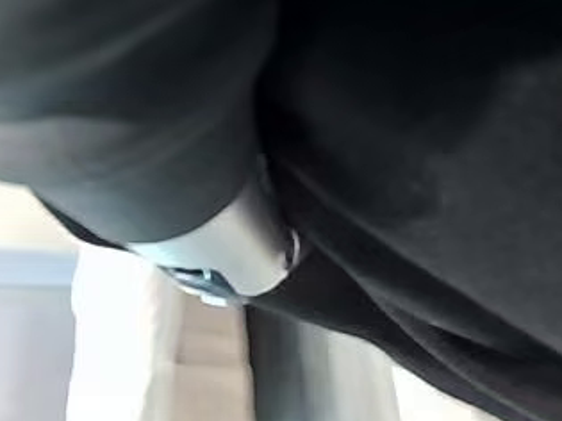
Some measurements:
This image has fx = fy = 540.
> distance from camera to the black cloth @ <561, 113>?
7.8 centimetres.
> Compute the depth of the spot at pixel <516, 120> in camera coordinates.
8.0 centimetres.
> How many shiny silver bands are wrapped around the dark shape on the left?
There is one shiny silver band.
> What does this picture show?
A blurry close-up of dark, folded material beside a dark rounded shape with a shiny silver band, with pale, beige and grey surfaces below.
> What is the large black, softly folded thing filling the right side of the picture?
Black fabric, possibly clothing
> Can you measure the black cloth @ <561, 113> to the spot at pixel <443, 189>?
2.1 centimetres.
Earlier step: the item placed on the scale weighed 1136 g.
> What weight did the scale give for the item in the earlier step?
The item weighed 1136 g.
